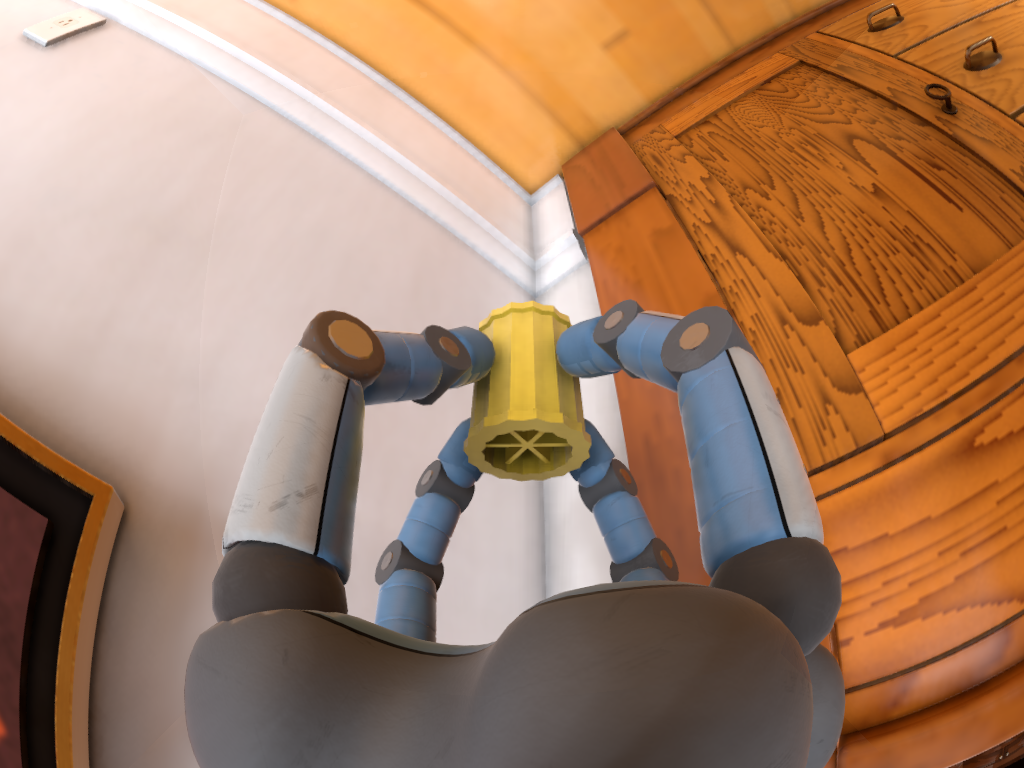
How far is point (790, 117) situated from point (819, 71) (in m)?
0.138

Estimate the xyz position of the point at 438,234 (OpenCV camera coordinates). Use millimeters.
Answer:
(-96, -196, 492)

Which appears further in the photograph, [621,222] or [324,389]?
[621,222]

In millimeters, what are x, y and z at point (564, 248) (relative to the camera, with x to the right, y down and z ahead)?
(80, -208, 583)

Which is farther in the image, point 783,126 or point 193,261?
point 783,126

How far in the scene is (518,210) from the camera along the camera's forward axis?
0.689 meters

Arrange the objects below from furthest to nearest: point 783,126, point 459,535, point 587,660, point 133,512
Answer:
point 783,126
point 459,535
point 133,512
point 587,660

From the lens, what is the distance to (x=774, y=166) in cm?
34.5

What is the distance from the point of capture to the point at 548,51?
1.683ft

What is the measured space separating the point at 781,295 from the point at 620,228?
248 millimetres

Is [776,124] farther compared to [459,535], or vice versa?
[776,124]

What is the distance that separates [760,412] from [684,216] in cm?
43.7

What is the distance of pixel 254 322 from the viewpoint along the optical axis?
0.255 m

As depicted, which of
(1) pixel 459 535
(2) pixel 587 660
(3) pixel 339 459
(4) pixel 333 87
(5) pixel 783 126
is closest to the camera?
(2) pixel 587 660

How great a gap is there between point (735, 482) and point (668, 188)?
0.518m

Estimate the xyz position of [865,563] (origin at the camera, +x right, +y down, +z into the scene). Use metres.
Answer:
(0.218, 0.111, 0.159)

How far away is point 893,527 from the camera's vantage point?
15.4cm

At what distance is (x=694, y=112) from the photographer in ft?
1.609

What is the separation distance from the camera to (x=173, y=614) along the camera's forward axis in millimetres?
135

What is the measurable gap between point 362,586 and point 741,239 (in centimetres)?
45.2

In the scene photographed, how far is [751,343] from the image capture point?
29.3 cm

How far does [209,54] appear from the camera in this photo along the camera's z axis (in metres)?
0.272

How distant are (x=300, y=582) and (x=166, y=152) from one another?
0.416 m
